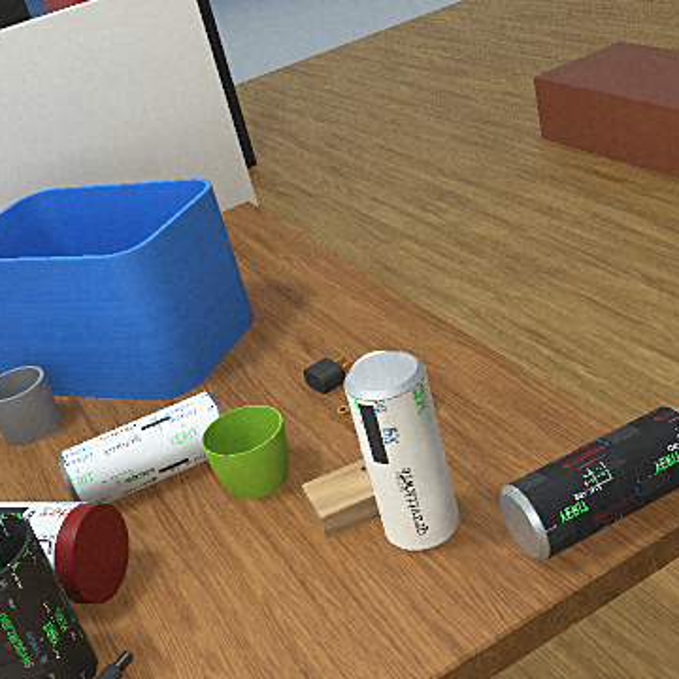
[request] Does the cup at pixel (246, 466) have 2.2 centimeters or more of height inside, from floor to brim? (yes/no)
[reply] yes
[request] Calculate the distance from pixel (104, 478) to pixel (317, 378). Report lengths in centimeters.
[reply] 20.1 centimeters
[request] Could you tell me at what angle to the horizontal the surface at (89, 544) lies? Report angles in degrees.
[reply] 90°
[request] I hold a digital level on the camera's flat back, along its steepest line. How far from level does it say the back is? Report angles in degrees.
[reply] 61°
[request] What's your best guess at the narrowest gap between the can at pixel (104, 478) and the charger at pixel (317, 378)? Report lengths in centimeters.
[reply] 8.6 centimeters
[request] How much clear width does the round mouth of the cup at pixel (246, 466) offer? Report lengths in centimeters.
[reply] 6.2 centimeters
